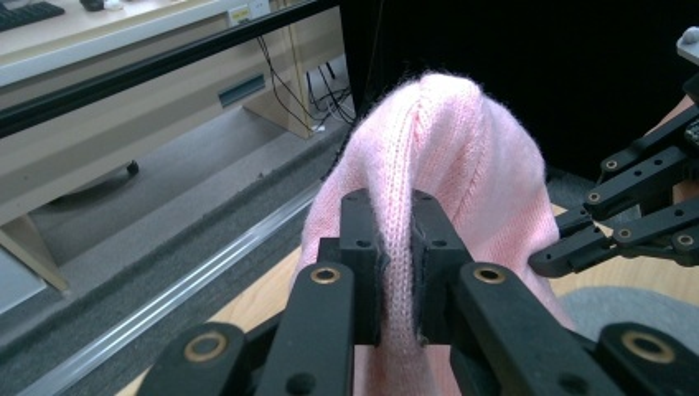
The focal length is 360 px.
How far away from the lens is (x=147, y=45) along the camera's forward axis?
3.552ft

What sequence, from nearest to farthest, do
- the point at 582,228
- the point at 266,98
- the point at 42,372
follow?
1. the point at 582,228
2. the point at 42,372
3. the point at 266,98

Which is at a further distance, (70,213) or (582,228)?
(70,213)

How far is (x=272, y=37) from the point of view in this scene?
1.420m

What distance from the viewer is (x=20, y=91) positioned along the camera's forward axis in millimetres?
910

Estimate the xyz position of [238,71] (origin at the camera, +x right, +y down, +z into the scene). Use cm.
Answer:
(-43.1, -48.6, 137.2)

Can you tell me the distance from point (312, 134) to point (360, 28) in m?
0.547

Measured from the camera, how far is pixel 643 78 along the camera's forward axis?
1.002 metres

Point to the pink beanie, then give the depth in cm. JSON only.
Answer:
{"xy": [462, 165], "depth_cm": 12.5}

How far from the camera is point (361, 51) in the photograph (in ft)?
5.044

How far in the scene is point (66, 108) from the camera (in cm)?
73.8

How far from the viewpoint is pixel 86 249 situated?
1343 mm

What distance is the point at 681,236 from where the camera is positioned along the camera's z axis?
6.61 inches

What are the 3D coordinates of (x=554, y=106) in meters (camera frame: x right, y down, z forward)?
(0.703, -0.315, 1.222)

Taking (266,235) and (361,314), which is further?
(266,235)

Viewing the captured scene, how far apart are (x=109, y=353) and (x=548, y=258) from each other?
125.3 centimetres

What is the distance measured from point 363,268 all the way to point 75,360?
4.373 ft

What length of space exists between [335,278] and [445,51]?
4.804 ft
